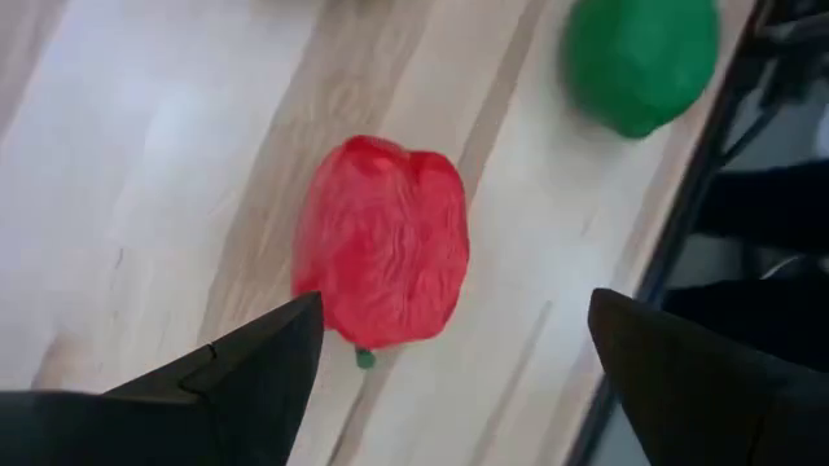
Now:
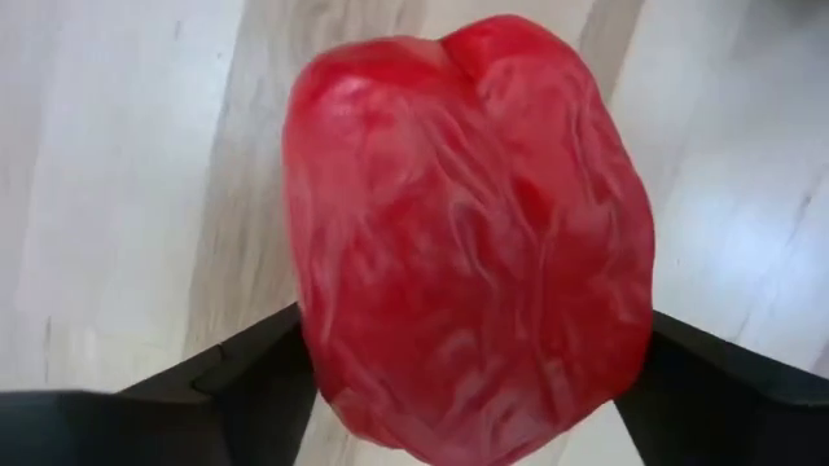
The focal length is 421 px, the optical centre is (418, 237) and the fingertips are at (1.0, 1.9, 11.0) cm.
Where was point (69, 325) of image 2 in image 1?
[136, 253]
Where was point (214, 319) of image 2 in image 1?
[238, 261]
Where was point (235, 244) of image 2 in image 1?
[261, 214]
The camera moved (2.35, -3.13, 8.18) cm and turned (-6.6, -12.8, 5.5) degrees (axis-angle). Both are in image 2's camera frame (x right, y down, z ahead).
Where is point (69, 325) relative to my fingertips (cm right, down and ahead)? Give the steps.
In image 1: (136, 253)
Lens distortion: small
Without the rotation = (136, 253) rotated by (6.6, 12.8, -5.5) degrees = (257, 225)
Shift in x = 257 - 69 = 188 px
Pixels from centre = 257 - 418 = -161 px
Depth = (focal length × move right - pixels from centre × move ahead) / shift = (421 × 2.35 - (-161) × 8.18) / 188 = (989.35 - (-1316.98)) / 188 = 2306.33 / 188 = 12.3 cm
Right of the camera ≈ -10.4 cm
Down from the camera ≈ 2.6 cm
From the fingertips = (right, down, depth) - fingertips = (-10.4, 2.6, 12.3) - (1.0, 1.9, 11.0) = (-11.4, 0.7, 1.3) cm
Between the fingers? no
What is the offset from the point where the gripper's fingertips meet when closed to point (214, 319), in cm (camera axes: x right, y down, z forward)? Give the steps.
In image 1: (238, 261)
Lens distortion: small
Without the rotation = (238, 261) rotated by (6.6, 12.8, -5.5) degrees = (342, 224)
Shift in x = 342 - 214 = 128 px
Pixels from centre = 342 - 418 = -76 px
Depth = (focal length × move right - pixels from centre × move ahead) / shift = (421 × 2.35 - (-76) × 8.18) / 128 = (989.35 - (-621.68)) / 128 = 1611.03 / 128 = 12.6 cm
Right of the camera = (x - centre x) × depth / focal length = (214 - 418) × 12.6 / 421 = -6.1 cm
Down from the camera = (y - centre y) × depth / focal length = (319 - 237) × 12.6 / 421 = 2.5 cm
From the fingertips = (right, down, depth) - fingertips = (-6.1, 2.5, 12.6) - (1.0, 1.9, 11.0) = (-7.1, 0.6, 1.6) cm
Between the fingers? no
